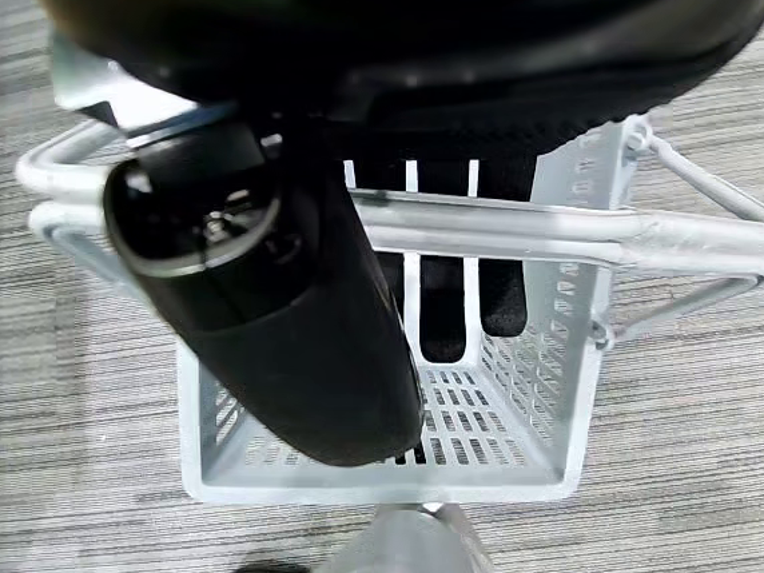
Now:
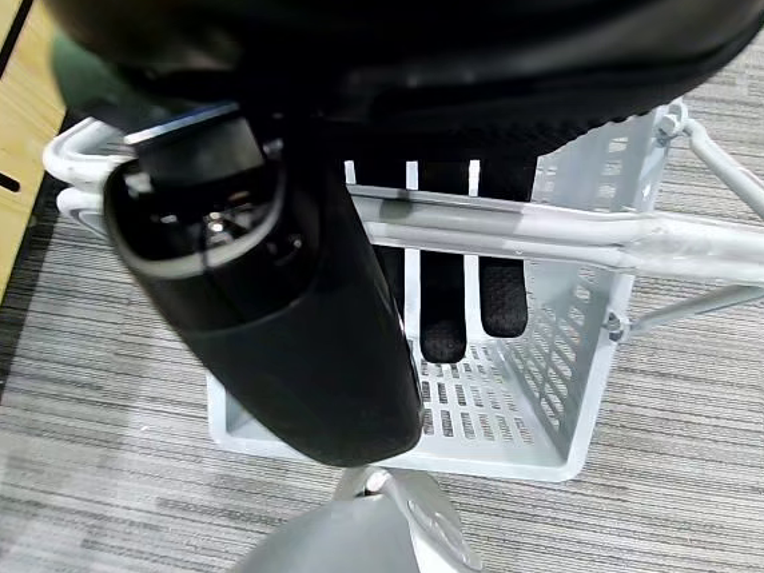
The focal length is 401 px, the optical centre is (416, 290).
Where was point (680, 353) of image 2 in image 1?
hidden
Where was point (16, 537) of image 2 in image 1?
[19, 566]
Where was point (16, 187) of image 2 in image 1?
out of view
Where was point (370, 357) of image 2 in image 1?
on the gripper
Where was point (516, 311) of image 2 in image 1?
on the gripper
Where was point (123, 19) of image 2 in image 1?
on the gripper
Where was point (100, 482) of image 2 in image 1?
[78, 496]
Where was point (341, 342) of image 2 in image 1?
on the gripper
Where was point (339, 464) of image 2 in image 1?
on the gripper
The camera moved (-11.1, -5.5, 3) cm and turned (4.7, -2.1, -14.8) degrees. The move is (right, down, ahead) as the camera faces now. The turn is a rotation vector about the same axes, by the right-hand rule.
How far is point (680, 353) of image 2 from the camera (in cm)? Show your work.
Same point in image 1: hidden, so can't triangulate
Estimated depth: about 61.0 cm
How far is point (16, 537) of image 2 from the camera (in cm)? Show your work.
Same point in image 1: (19, 566)
Lens distortion: too large to triangulate
Estimated depth: about 58.1 cm
